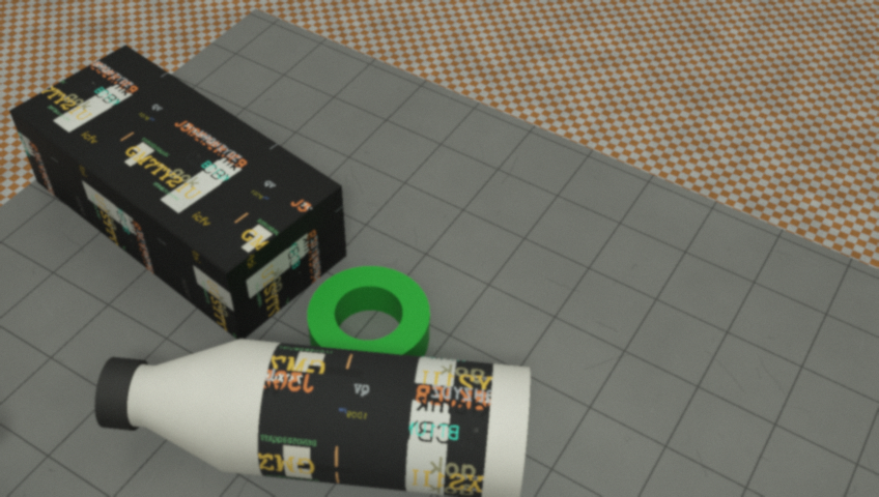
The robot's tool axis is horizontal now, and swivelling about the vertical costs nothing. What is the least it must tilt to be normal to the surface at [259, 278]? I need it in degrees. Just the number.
0

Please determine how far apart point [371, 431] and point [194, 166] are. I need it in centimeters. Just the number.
17

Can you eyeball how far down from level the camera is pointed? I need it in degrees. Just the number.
49

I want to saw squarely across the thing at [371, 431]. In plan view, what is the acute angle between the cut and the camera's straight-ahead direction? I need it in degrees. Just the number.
6

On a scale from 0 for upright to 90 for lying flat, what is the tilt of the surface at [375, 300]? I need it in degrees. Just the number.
0

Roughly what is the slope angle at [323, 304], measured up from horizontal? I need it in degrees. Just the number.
0

